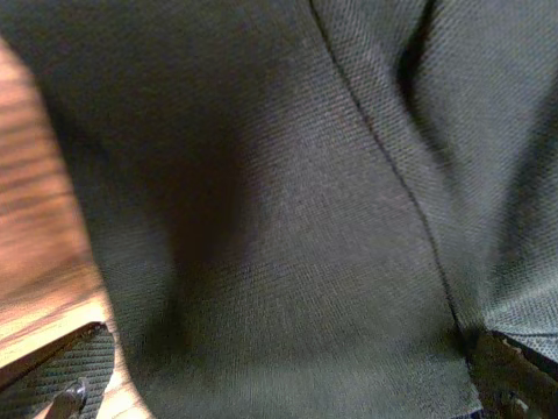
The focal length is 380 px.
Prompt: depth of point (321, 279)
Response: Somewhere near 10.4 centimeters.

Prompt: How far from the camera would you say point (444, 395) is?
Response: About 11.3 centimeters from the camera.

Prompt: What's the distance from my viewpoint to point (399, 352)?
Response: The camera is 11.0 centimeters from point (399, 352).

